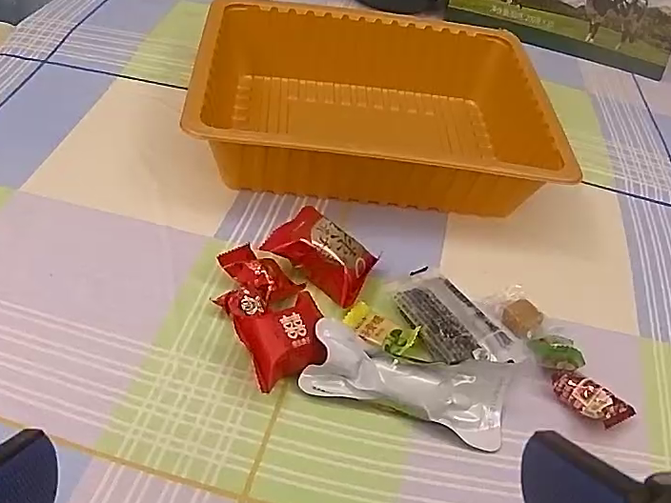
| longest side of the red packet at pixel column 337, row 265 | 6.0 centimetres. |
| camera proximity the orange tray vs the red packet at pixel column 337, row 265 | The red packet. |
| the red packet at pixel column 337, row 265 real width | 3.5 centimetres. |
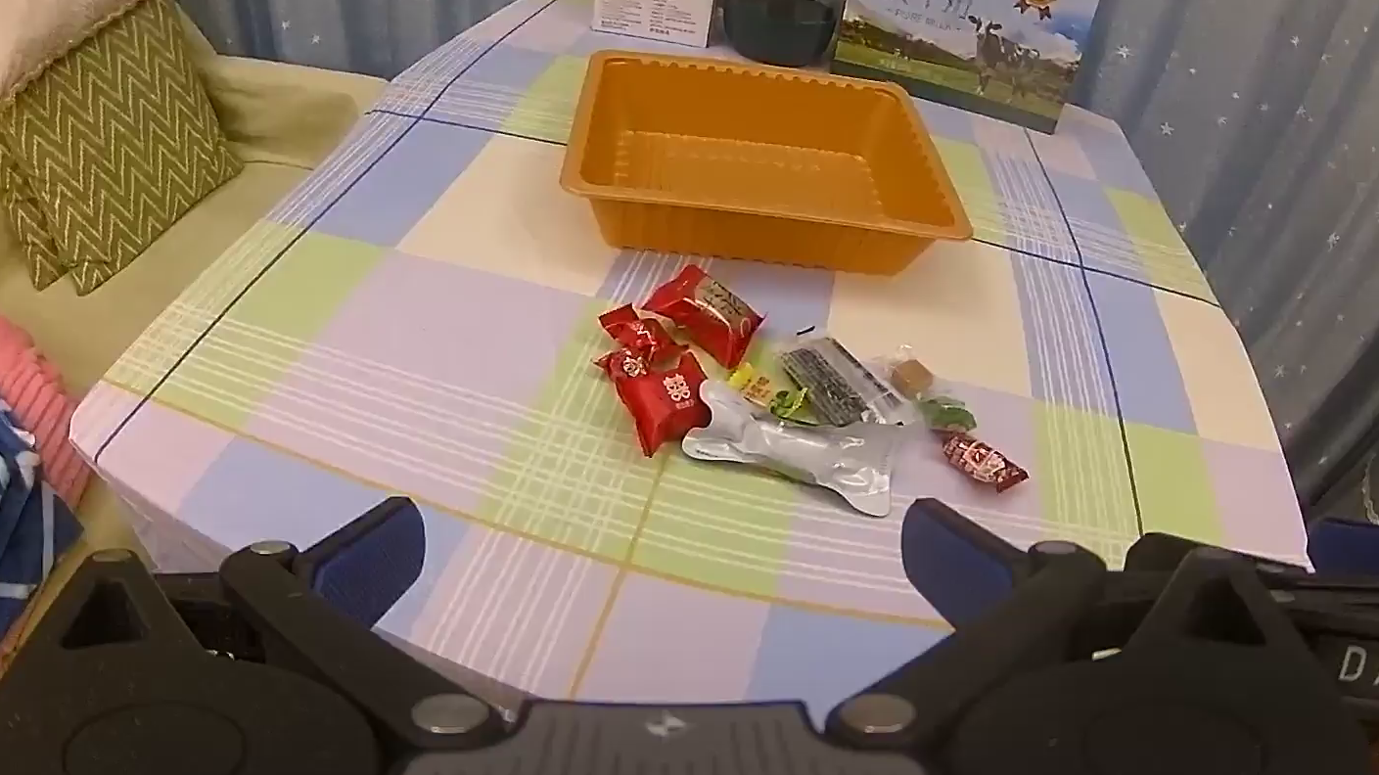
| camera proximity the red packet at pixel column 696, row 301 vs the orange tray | The red packet. |
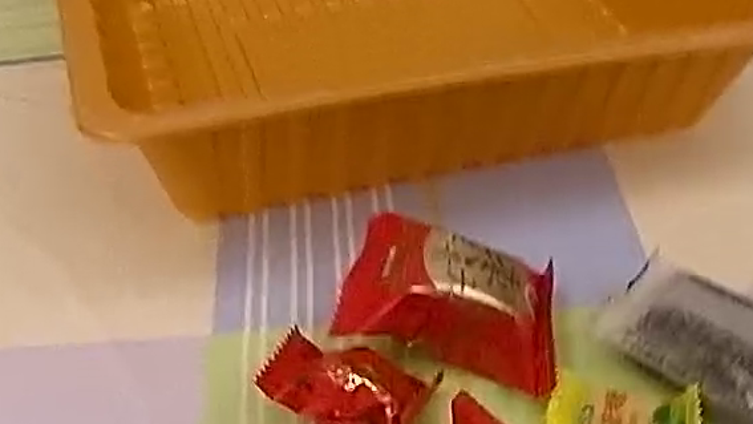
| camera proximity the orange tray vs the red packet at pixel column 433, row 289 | The red packet. |
